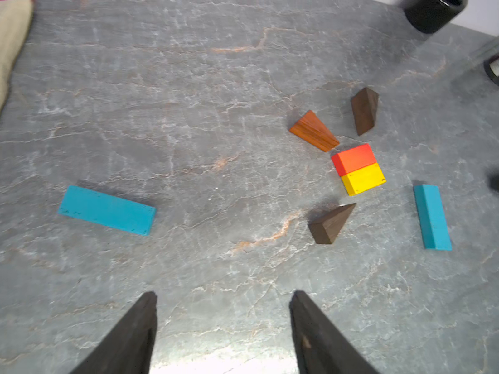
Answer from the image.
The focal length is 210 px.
Prompt: How far apart are the fingertips and the pinwheel located at (x=358, y=170) in millimetres?
Response: 291 millimeters.

